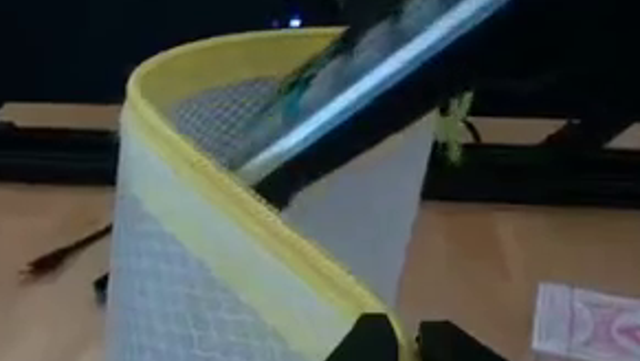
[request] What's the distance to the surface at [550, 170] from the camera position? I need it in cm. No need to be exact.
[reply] ~58 cm.
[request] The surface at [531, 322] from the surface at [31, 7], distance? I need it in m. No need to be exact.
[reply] ~1.14 m.
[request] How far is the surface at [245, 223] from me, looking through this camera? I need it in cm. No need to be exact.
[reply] ~13 cm.
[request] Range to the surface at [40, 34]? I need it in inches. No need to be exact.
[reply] ~51 in.
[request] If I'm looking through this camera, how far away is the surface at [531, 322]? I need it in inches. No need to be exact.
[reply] ~17 in.
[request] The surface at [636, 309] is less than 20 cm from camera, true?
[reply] Nope.
